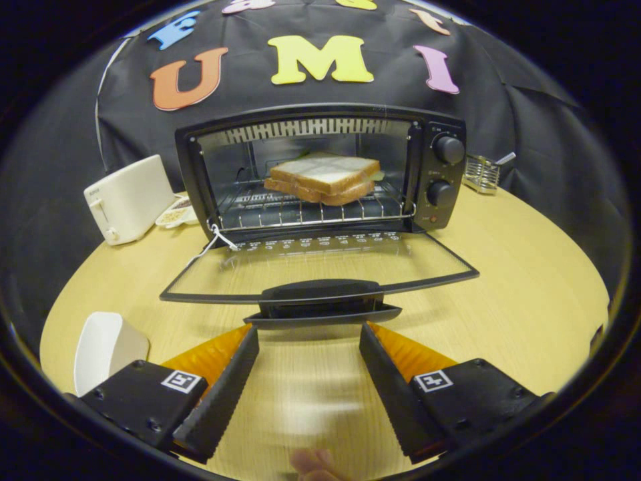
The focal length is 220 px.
When pixel (238,325) and the white square marker at (183,382) are compared by distance to the camera, the closer is the white square marker at (183,382).
Given pixel (451,150) and pixel (495,225), the farther one from the lens is pixel (495,225).
In this photo, of pixel (133,205) and pixel (469,292), the one closer to the camera is pixel (469,292).
The z-distance from the camera to pixel (281,222) is 261 millimetres.
Taking depth into account, the white square marker at (183,382) and pixel (133,205) are 411 millimetres apart.
In camera coordinates, pixel (228,385) has a depth of 69 millimetres.
